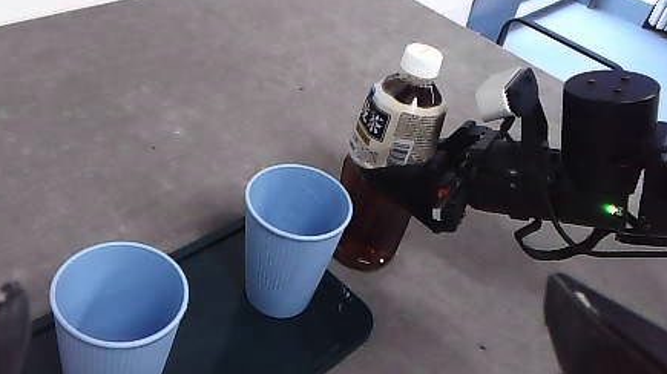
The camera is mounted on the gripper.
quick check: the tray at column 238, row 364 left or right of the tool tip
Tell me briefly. Left.
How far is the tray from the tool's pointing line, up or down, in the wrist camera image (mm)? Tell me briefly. Approximately 284 millimeters down.
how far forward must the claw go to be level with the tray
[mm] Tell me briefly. Roughly 334 millimeters ahead of the tips.
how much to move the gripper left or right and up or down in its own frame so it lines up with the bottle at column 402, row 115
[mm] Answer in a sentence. The gripper should go 87 millimeters right and 108 millimeters down.
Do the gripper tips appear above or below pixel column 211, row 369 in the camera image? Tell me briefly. In the camera image, the gripper tips are above pixel column 211, row 369.
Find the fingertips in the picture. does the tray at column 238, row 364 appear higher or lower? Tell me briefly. The tray at column 238, row 364 is lower in the picture.
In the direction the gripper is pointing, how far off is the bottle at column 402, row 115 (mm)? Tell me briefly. 408 millimeters ahead.
